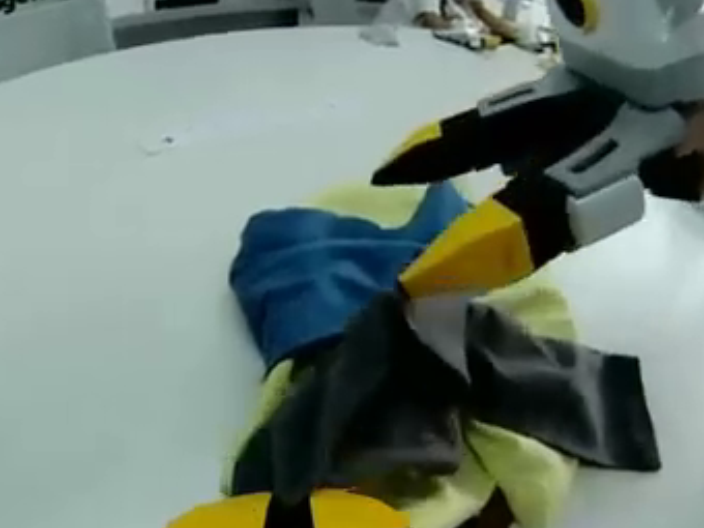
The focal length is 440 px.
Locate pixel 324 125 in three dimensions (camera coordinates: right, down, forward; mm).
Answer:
(-29, -162, 498)

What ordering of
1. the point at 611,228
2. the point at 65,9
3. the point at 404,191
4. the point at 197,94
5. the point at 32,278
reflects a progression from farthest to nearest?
the point at 65,9, the point at 197,94, the point at 404,191, the point at 32,278, the point at 611,228

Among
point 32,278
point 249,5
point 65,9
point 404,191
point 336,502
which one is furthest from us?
point 249,5

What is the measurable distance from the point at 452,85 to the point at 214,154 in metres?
0.519

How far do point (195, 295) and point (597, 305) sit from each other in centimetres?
30.5

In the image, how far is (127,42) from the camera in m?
1.951

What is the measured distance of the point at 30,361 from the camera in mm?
199

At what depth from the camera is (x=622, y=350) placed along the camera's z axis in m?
0.282

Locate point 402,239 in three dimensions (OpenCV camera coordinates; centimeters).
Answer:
(3.1, -1.5, 26.7)

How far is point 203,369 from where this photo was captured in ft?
0.721

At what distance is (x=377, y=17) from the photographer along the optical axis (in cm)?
170.1

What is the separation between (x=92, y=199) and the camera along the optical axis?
1.077 feet

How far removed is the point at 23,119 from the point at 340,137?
45.4 cm

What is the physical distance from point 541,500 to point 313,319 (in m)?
0.139

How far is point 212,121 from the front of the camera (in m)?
0.479

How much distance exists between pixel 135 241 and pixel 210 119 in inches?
9.80

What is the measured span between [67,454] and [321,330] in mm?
140

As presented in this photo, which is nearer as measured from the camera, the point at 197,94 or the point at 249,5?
the point at 197,94

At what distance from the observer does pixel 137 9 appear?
1596 millimetres

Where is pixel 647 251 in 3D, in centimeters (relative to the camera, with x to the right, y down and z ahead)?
(33.2, -2.0, 40.9)

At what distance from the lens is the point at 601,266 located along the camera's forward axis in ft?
1.195

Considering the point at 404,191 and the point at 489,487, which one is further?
the point at 404,191

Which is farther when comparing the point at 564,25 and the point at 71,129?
the point at 71,129
